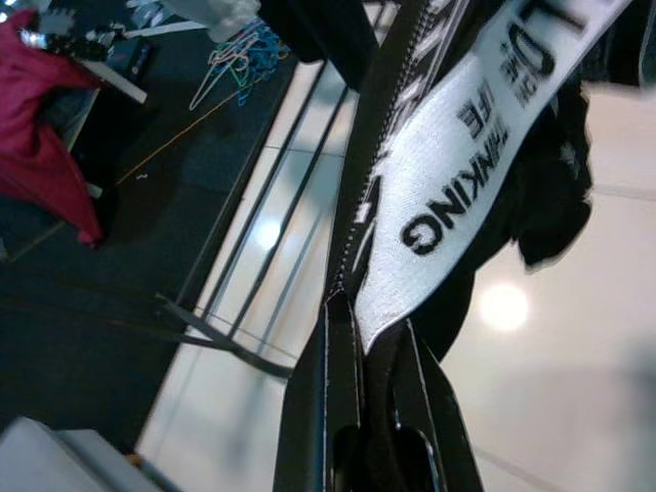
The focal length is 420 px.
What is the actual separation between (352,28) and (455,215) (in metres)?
0.86

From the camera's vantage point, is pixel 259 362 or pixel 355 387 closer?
pixel 355 387

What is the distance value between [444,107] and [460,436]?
0.07 metres

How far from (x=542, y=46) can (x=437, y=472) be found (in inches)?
5.41

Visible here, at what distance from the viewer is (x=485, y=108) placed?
0.12 meters

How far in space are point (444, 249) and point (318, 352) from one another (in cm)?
3.5

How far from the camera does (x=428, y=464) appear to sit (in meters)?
0.06

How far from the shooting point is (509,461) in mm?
771

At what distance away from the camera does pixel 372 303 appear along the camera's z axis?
0.09 meters

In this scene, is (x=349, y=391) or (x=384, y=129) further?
(x=384, y=129)

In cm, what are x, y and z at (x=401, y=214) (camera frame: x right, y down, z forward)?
(1.6, -0.7, 9.2)

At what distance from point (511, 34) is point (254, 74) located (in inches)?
57.69

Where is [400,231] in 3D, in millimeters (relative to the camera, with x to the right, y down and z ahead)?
(15, -3, 91)

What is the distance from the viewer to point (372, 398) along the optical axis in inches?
2.92

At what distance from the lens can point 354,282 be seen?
0.308 ft

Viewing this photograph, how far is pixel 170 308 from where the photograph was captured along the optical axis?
109.9cm

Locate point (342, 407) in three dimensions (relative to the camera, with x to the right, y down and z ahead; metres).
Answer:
(0.002, 0.027, 0.069)

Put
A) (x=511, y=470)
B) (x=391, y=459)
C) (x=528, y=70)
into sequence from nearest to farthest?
(x=391, y=459), (x=528, y=70), (x=511, y=470)

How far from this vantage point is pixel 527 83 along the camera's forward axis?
0.13 metres

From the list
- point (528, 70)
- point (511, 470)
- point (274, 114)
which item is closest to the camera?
point (528, 70)

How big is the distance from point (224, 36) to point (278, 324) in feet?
2.25

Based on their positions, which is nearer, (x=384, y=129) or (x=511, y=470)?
(x=384, y=129)

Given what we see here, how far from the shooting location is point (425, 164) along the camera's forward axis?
0.10m
